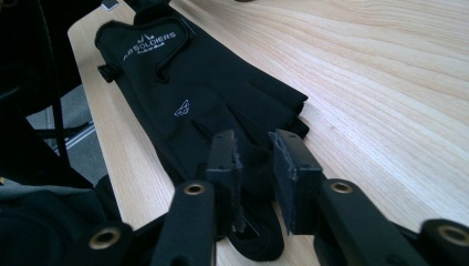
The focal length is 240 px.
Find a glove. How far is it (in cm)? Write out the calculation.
Position in the image: (197, 94)
Edge pixels: (164, 166), (262, 71)
Size in the image = sqrt((262 - 164)**2 + (166 - 71)**2) = 136 px
Physical size ~ 10.5 cm
Depth = focal length * physical size / size in the image = 240 * 10.5 / 136 = 18.5 cm
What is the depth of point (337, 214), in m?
0.058
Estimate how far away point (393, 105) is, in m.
0.159
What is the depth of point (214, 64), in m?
0.207
